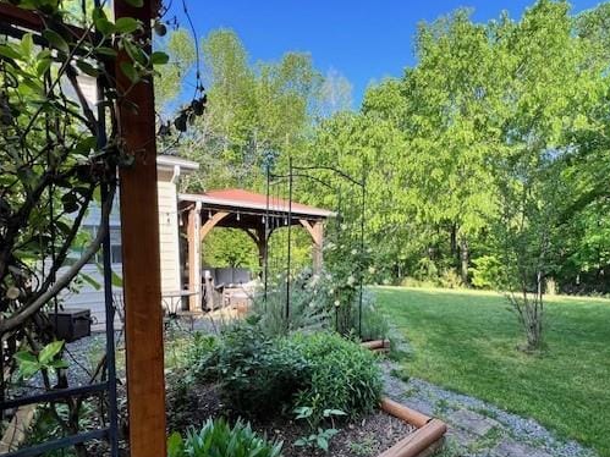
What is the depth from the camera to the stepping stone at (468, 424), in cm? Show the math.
Edges: (451, 412), (490, 429)
Actual span parallel to the image plane ≈ 32.3 cm
Span in the image = √((490 − 451)² + (429 − 412)²) = 43 px
Focal length ≈ 370 px
Distance = focal length × actual span / span in the image = 370 × 32.3 / 43 = 277.9 cm
